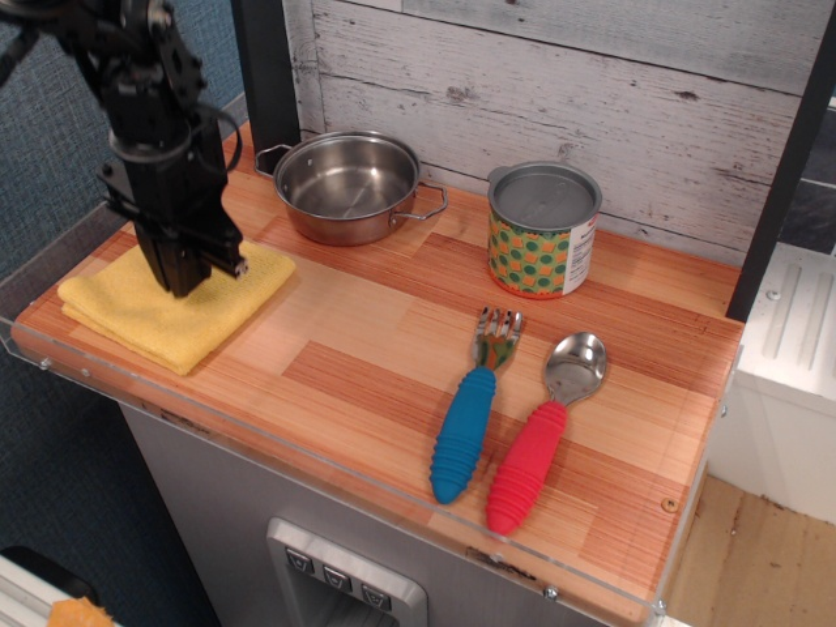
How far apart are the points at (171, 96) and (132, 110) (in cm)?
2.1
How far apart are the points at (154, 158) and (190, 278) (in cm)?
9.0
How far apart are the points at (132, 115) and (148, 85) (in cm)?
1.8
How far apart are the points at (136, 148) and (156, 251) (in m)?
0.083
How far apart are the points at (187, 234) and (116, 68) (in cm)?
9.7
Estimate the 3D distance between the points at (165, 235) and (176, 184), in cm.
5.4
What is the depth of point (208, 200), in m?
0.441
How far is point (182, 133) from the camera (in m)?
0.406
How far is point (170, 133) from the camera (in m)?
0.397
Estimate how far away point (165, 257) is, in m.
0.476
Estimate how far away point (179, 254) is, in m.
0.445
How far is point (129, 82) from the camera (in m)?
0.376
